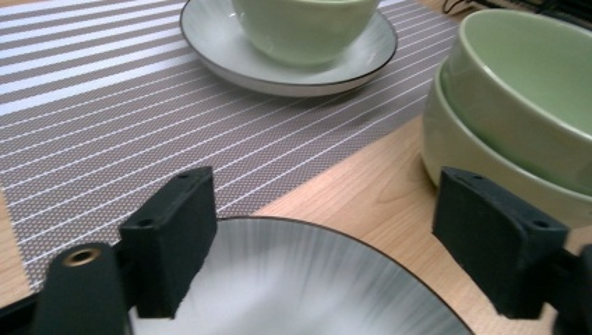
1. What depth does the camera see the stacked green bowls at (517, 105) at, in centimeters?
approx. 11.8 cm
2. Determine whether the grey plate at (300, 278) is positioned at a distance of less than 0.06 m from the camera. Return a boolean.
false
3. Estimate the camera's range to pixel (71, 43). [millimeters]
approx. 251 mm
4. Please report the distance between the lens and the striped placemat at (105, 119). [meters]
approx. 0.203 m
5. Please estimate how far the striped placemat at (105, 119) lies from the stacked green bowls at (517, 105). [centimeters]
approx. 23.2 cm
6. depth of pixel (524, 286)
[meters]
approx. 0.066 m
